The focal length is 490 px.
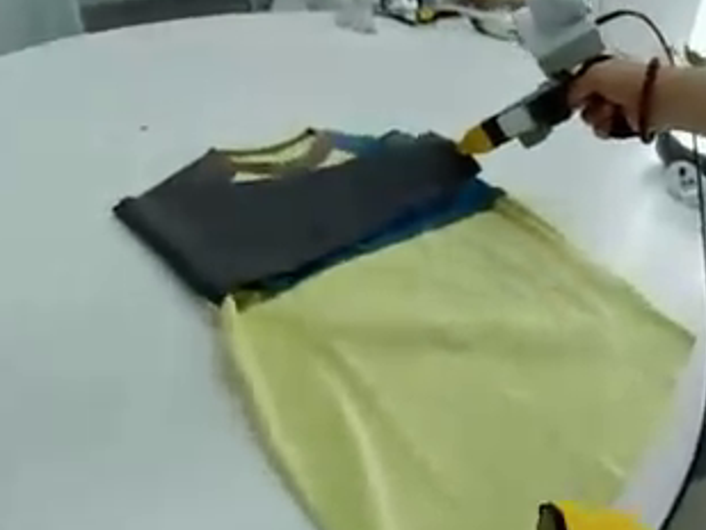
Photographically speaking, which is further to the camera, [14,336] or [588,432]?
[588,432]

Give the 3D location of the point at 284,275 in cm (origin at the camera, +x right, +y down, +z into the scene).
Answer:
(-4.7, 0.7, 32.8)

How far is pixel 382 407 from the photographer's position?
262 millimetres

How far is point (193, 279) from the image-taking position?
30.6 centimetres

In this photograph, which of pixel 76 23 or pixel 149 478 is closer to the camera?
pixel 149 478

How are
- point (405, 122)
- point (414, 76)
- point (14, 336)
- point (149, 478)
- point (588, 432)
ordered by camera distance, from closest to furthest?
point (149, 478) → point (14, 336) → point (588, 432) → point (405, 122) → point (414, 76)

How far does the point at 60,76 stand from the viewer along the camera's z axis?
24.61 inches

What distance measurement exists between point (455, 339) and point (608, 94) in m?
0.24

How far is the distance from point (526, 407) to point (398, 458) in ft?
0.32

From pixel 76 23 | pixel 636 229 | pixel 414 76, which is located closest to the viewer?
pixel 636 229

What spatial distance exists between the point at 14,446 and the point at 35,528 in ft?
0.17

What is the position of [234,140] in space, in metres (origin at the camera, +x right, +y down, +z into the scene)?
(-0.121, -0.133, 0.490)

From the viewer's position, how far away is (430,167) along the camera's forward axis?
0.48m

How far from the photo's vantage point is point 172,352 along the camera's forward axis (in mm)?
265

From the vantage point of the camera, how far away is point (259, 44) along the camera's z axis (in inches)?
33.12

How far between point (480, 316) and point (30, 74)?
30.32 inches

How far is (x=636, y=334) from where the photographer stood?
361 mm

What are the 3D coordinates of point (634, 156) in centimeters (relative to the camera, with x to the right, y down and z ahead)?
(51.3, -19.6, 74.9)

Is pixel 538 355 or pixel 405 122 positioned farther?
pixel 405 122

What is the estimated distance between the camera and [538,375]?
304mm

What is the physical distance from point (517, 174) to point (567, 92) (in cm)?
18.9

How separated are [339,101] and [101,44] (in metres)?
0.53

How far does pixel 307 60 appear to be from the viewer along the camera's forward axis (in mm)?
778
